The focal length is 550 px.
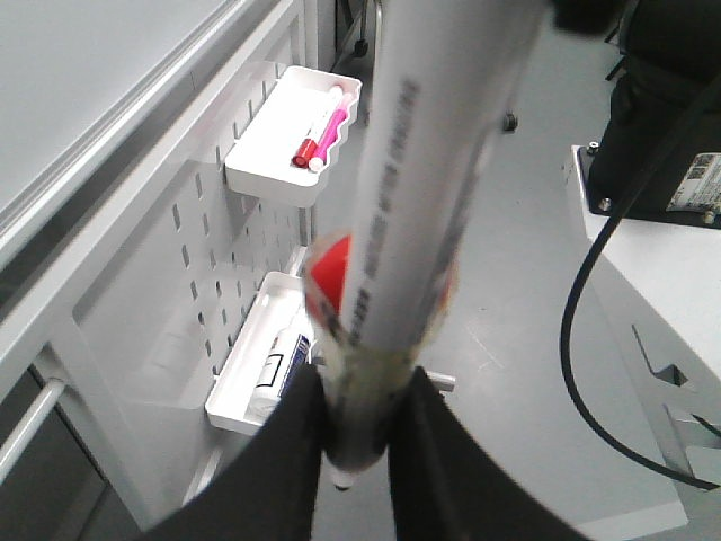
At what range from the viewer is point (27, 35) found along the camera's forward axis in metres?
0.236

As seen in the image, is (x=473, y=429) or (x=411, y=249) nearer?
(x=411, y=249)

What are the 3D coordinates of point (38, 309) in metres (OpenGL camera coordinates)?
(-0.156, -0.030, -0.271)

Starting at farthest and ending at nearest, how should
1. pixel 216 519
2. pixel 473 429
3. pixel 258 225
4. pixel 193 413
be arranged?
pixel 473 429 > pixel 258 225 > pixel 193 413 > pixel 216 519

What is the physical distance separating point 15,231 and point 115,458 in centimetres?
19.5

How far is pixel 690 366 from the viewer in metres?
0.372

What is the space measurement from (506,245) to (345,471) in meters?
1.373

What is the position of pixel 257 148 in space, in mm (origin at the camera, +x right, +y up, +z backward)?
(-96, 92, -513)

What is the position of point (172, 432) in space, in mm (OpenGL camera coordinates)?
(-164, -160, -487)

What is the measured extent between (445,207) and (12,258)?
246 mm

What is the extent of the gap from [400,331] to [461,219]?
2.1 centimetres

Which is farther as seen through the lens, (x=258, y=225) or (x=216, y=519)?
(x=258, y=225)

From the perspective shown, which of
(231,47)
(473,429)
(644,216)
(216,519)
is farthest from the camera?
(473,429)

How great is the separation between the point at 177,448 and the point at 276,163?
10.72 inches

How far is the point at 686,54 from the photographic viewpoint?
0.328 m

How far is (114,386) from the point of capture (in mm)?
367

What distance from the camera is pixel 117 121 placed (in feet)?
1.011

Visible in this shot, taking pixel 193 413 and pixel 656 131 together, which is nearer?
pixel 656 131

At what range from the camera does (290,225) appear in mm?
762

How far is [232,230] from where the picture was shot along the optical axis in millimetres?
542

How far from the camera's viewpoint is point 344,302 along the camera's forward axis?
3.25 inches

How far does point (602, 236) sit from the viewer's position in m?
0.316

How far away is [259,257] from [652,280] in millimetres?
416
